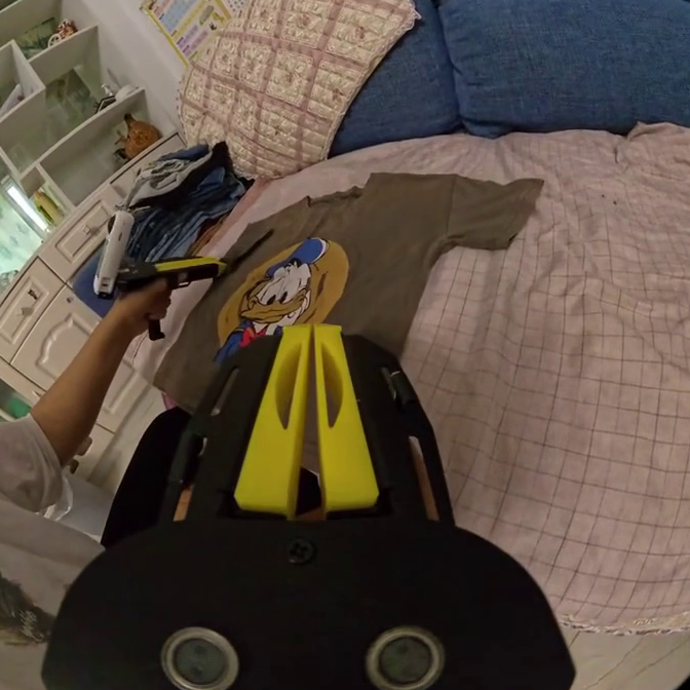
Operator: How do the point at (x=207, y=552) and the point at (x=488, y=377) compare, which is closer to the camera? Answer in JSON.
Robot: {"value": "point at (x=207, y=552)"}
Operator: How far from the camera would you say the point at (x=504, y=449) is? I need it in mm. Answer in JSON.
Robot: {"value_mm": 177}
Operator: If you measured from the camera, how much farther would the point at (x=187, y=114) be than the point at (x=223, y=319)? I need it in mm. Answer in JSON.
Robot: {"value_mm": 328}
Operator: Estimate the camera's range to the point at (x=285, y=239). I need it in mm. Answer in JSON.
Robot: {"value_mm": 482}
